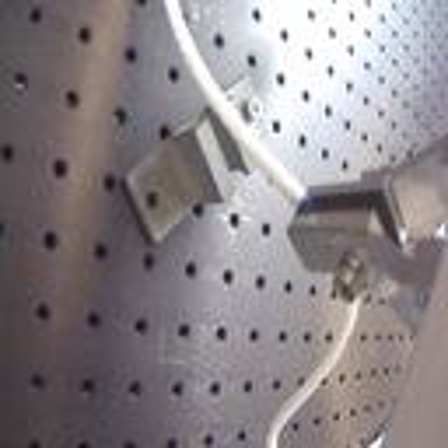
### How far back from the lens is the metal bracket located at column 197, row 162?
6.8 inches

